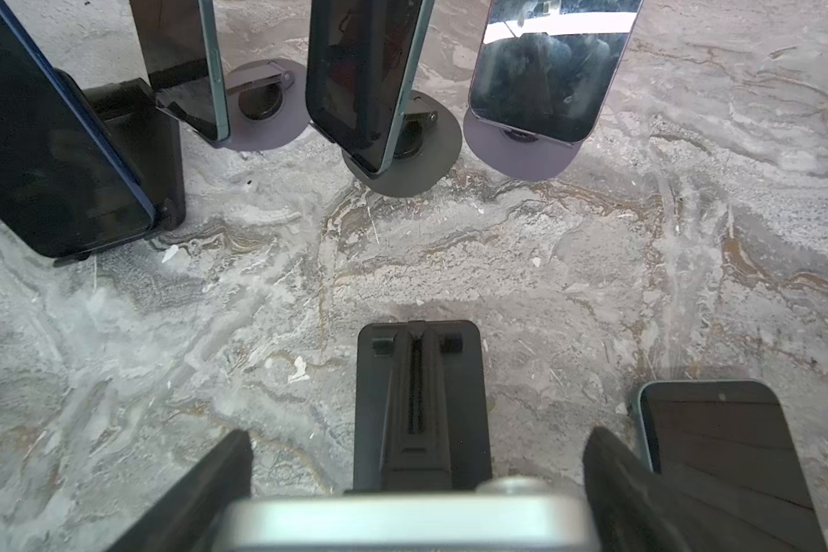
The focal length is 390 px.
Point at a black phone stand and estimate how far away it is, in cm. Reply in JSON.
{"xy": [422, 419], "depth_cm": 15.7}
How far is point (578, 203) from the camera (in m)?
0.254
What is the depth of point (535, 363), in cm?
21.8
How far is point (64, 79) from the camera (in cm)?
19.2
